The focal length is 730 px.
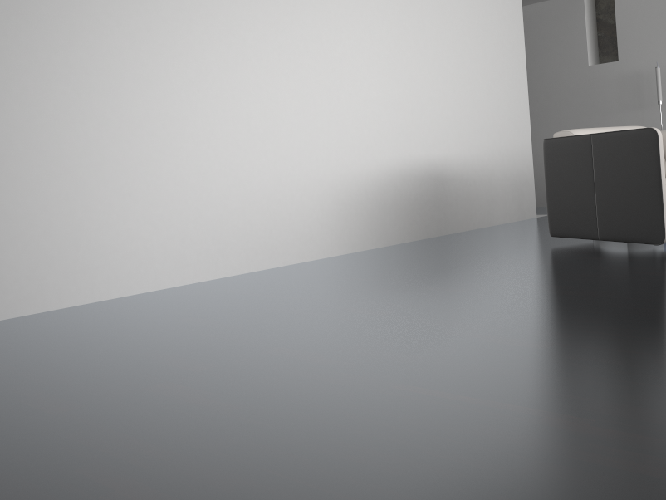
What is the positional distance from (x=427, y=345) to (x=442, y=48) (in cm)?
393

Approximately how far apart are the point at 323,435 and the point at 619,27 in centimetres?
712

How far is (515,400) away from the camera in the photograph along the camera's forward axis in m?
1.70

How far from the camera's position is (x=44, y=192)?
10.7ft

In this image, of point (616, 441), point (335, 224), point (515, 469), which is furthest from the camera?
point (335, 224)

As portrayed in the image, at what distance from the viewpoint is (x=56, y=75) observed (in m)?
3.28

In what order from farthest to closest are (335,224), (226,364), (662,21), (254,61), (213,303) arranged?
1. (662,21)
2. (335,224)
3. (254,61)
4. (213,303)
5. (226,364)

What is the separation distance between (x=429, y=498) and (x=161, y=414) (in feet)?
2.48

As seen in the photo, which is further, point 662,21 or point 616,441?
point 662,21

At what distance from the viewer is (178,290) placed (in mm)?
3707

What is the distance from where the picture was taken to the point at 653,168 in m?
3.84

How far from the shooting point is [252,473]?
1.38m

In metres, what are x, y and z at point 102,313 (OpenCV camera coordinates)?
(-1.00, 0.27, 3.16)

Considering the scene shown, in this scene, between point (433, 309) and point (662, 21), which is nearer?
point (433, 309)

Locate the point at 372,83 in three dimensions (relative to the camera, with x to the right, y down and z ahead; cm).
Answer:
(28, -116, 502)

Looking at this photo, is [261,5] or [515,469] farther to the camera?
[261,5]

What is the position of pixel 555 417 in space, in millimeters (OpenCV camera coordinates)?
(458, 343, 1580)

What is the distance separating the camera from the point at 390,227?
5.20 m

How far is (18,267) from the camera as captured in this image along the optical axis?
320 cm

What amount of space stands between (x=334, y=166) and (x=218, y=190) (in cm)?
98

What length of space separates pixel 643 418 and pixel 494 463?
39 cm

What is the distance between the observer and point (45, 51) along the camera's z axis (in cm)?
324

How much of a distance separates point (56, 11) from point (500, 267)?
251 centimetres
